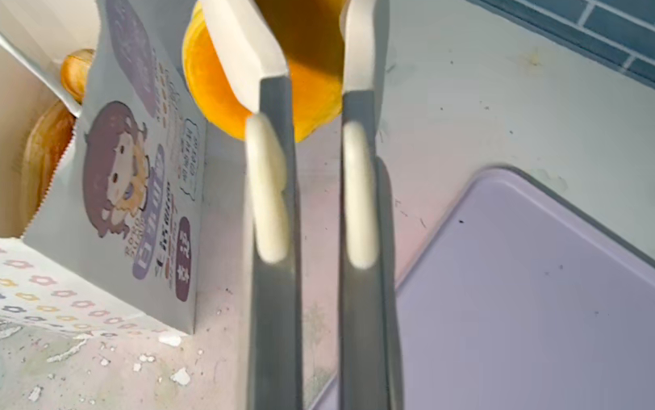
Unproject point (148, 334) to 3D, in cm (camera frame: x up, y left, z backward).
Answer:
(-11.2, 16.5, -50.7)

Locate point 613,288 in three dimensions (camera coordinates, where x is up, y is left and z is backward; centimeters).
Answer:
(-7.0, -26.1, -51.2)

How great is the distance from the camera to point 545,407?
1.574 feet

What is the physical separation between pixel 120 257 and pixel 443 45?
42.1cm

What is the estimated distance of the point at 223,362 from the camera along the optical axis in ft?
1.637

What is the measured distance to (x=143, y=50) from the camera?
0.375 meters

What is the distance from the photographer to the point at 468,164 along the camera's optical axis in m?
0.559

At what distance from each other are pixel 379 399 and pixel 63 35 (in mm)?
397

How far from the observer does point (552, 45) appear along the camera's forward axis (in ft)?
1.981

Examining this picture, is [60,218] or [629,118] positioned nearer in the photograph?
[60,218]

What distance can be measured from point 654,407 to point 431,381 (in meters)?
0.187

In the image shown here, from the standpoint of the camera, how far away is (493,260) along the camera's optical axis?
0.522 m

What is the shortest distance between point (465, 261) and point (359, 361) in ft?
1.507

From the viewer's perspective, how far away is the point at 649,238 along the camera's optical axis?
0.530 meters

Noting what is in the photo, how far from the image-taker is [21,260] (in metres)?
0.272

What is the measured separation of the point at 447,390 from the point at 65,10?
0.413m

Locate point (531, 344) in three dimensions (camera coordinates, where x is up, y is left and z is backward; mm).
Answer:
(-114, -180, -497)

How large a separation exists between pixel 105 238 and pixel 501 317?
0.351 metres

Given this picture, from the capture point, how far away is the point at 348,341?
3.24 inches
